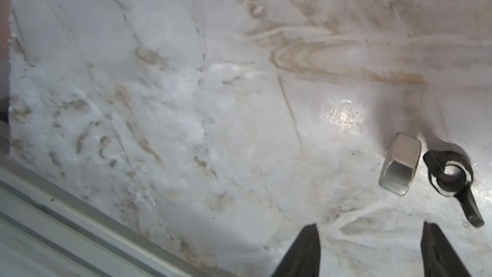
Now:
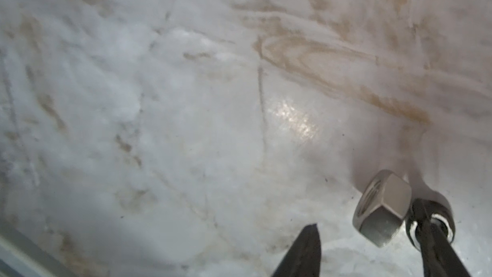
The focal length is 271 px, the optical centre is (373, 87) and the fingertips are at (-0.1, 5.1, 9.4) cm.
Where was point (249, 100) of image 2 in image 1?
[278, 104]
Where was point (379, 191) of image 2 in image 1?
[392, 150]
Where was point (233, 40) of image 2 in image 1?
[253, 60]
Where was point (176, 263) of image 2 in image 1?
[259, 245]
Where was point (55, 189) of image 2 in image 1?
[166, 206]
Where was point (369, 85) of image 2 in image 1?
[366, 66]
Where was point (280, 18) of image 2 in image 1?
[282, 32]
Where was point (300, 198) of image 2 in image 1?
[337, 173]
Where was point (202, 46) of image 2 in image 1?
[233, 72]
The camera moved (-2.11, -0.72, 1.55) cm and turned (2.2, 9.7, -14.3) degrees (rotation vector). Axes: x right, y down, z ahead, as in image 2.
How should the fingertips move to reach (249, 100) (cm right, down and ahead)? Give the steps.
Same point in image 1: (278, 104)
Lens distortion: small
With the camera's turn undone = (278, 104) rotated by (-2.2, -9.7, 14.3) degrees = (220, 84)
Disparity in x = 220 - 249 = -29 px
Pixels from centre = 220 - 373 = -153 px
Depth = (focal length * move right - pixels from centre * move ahead) / disparity = (271 * (-2.11) - (-153) * 1.55) / (-29) = (-571.81 - (-237.15)) / (-29) = -334.66 / (-29) = 11.5 cm
Right of the camera = (x - centre x) * depth / focal length = (249 - 373) * 11.5 / 271 = -5.3 cm
Down from the camera = (y - centre y) * depth / focal length = (100 - 87) * 11.5 / 271 = 0.6 cm
Offset = (right, down, depth) - fingertips = (-5.3, 0.6, 11.5) - (-0.1, 5.1, 9.4) = (-5.2, -4.5, 2.1) cm
Is that point where the fingertips would close? no
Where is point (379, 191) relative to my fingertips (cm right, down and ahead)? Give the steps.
Same point in image 1: (392, 150)
Lens distortion: small
With the camera's turn undone = (392, 150) rotated by (-2.2, -9.7, 14.3) degrees = (329, 159)
Disparity in x = 329 - 379 = -50 px
Pixels from centre = 329 - 373 = -44 px
Depth = (focal length * move right - pixels from centre * move ahead) / disparity = (271 * (-2.11) - (-44) * 1.55) / (-50) = (-571.81 - (-68.2)) / (-50) = -503.61 / (-50) = 10.1 cm
Right of the camera ≈ 0.2 cm
Down from the camera ≈ 3.6 cm
Offset = (right, down, depth) - fingertips = (0.2, 3.6, 10.1) - (-0.1, 5.1, 9.4) = (0.3, -1.5, 0.7) cm
Is that point where the fingertips would close? maybe
